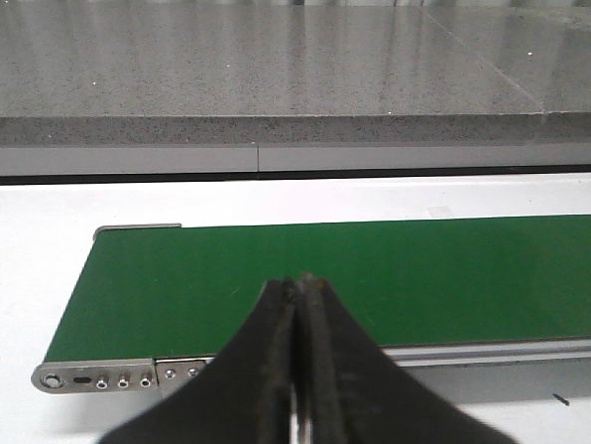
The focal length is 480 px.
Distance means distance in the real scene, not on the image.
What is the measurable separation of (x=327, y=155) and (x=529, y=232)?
27.8 centimetres

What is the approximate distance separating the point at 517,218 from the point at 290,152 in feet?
0.96

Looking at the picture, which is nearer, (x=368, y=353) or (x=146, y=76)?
(x=368, y=353)

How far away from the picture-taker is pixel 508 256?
436 mm

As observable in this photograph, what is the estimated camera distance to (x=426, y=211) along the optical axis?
614 millimetres

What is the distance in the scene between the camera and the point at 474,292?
398 mm

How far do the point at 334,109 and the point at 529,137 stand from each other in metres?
0.26

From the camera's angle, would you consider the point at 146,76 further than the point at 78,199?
Yes

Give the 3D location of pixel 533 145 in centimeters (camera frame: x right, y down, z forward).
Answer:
(32.4, -10.4, 66.3)

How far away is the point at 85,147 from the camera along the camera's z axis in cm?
62.3

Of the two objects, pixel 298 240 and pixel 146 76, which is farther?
pixel 146 76

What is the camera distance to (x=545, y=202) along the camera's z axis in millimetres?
633

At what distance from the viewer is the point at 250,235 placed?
0.46m

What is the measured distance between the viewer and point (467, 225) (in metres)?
0.47

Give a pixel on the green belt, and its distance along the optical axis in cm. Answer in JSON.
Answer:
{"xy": [374, 271], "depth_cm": 41.7}

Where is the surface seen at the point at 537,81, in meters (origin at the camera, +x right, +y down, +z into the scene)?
(0.361, -0.208, 0.721)

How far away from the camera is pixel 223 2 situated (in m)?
1.15

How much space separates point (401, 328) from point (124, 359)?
19.8 centimetres
